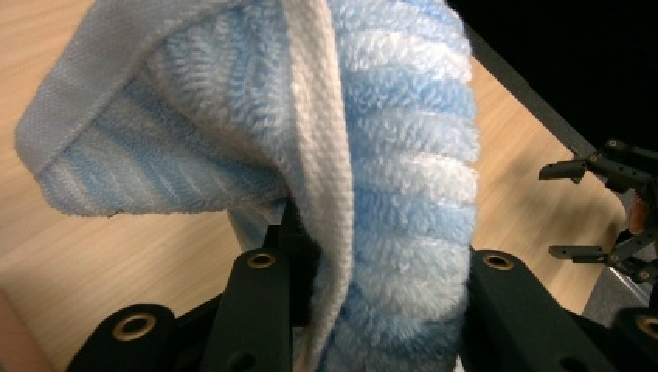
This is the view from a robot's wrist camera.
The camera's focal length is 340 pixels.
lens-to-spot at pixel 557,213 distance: 39 cm
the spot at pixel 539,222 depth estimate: 37 cm
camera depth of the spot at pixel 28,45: 29 cm
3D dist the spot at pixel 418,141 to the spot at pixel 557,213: 41 cm
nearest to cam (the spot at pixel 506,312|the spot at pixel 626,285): the spot at pixel 506,312
